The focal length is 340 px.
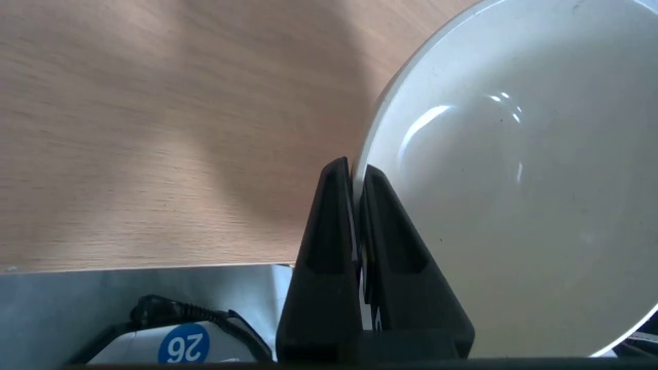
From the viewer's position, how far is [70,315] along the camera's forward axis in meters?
0.696

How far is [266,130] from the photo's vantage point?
0.580ft

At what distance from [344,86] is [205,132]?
92 millimetres

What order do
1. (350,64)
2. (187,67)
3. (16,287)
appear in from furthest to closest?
(16,287), (350,64), (187,67)

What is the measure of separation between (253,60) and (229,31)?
17 mm

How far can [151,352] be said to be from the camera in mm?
585

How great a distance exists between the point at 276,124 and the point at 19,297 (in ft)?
2.552

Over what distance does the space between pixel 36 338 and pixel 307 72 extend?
831mm

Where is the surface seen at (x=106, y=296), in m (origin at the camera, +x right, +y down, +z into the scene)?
(-0.500, 0.244, 0.740)

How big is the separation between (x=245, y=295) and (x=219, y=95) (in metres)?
0.904

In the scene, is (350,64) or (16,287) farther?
(16,287)

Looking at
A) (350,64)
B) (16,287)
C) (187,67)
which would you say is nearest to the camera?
(187,67)

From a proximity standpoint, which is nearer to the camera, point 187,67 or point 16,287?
point 187,67

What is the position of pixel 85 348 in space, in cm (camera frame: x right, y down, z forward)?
(-41.4, 27.4, 55.9)

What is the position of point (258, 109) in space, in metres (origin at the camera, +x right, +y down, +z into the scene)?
(-0.036, -0.041, 0.173)

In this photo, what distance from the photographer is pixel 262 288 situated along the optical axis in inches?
39.93

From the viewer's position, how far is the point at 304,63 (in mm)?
189

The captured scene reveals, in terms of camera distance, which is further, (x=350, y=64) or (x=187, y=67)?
(x=350, y=64)

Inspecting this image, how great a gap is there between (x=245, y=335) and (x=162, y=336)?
176 mm

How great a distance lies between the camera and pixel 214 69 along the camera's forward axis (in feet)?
0.529

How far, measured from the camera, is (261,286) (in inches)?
39.82

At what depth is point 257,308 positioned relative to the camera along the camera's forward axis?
99.9 cm

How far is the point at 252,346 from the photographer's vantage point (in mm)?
722
